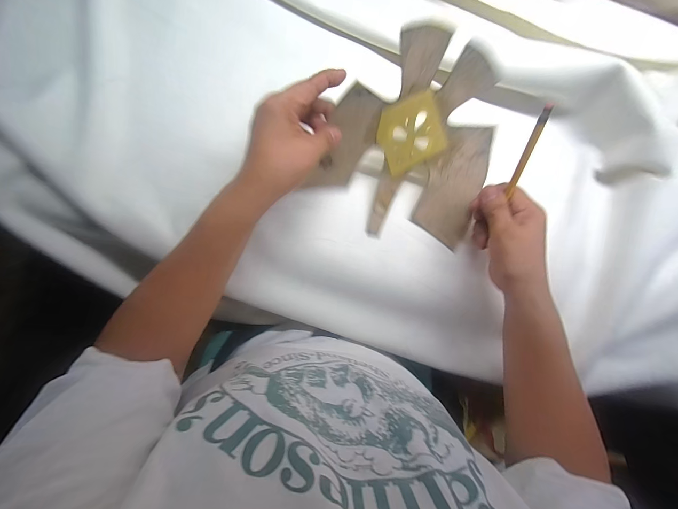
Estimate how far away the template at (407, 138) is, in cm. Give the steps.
Opposite edges: (377, 144), (442, 115)
True size ≈ 7.8 cm
Apparent size = √((442 − 377)² + (144 − 115)²) = 71 px
Focal length ≈ 300 px
Depth = focal length × true size ÷ apparent size = 300 × 7.8 ÷ 71 = 33.0 cm
